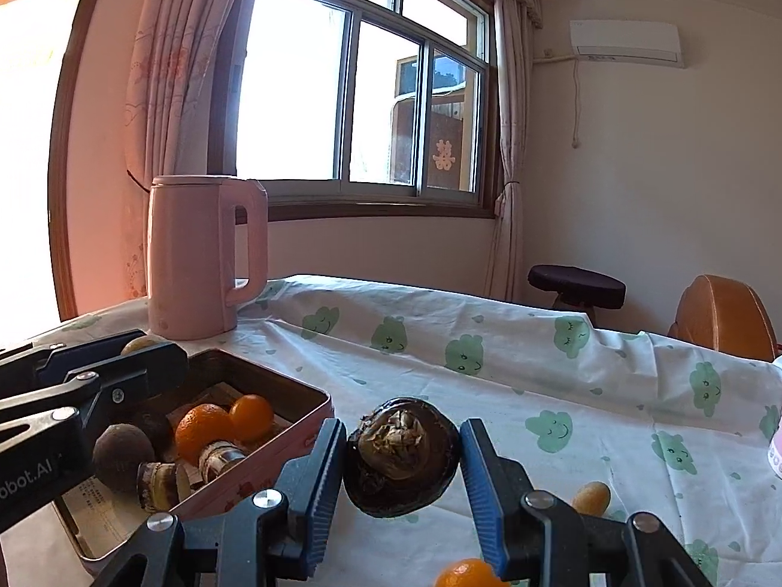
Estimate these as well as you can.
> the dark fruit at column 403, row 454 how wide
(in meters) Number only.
0.034
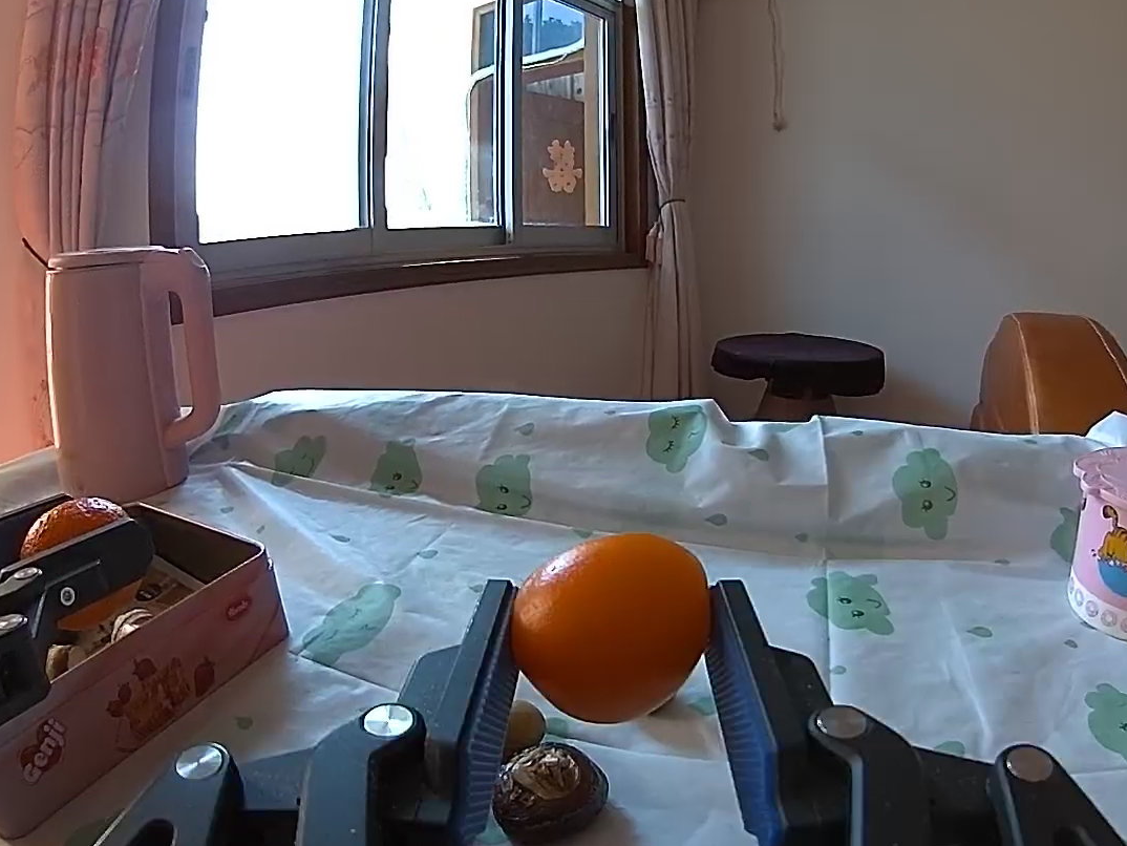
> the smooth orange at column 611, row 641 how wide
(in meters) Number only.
0.036
